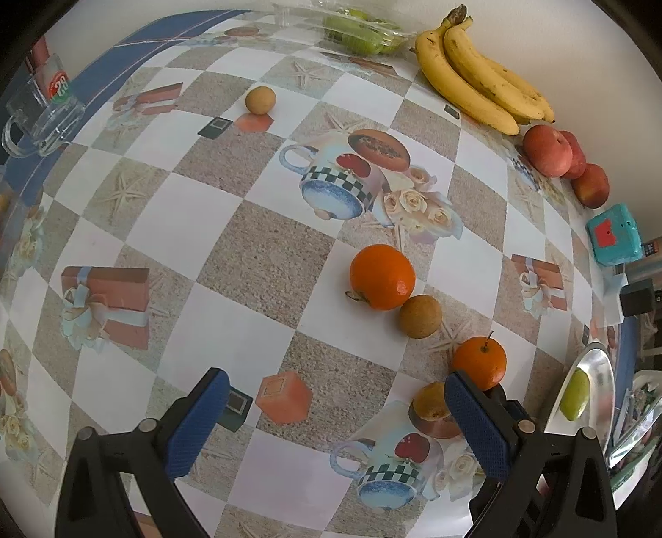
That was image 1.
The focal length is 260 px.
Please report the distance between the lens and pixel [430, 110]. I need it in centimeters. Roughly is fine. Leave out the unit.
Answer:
22
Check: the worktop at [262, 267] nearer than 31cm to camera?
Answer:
Yep.
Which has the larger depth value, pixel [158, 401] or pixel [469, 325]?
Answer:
pixel [469, 325]
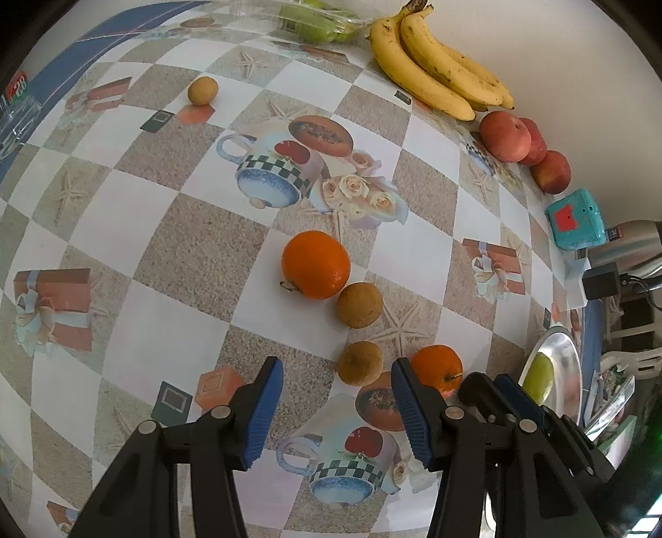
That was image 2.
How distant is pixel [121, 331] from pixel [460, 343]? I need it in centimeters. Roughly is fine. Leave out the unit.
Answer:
23
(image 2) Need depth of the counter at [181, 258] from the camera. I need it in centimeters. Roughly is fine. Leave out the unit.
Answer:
13
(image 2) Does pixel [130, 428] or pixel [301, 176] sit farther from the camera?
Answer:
pixel [301, 176]
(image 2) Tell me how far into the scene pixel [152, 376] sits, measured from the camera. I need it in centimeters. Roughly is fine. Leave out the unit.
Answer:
11
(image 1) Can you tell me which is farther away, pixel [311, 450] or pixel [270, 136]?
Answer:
pixel [270, 136]
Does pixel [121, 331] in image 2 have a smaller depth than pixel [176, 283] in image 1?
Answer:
Yep.
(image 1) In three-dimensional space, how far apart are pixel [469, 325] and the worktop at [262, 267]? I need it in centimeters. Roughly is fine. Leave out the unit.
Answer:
14
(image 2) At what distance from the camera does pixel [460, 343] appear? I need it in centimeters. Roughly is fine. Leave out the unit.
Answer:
17
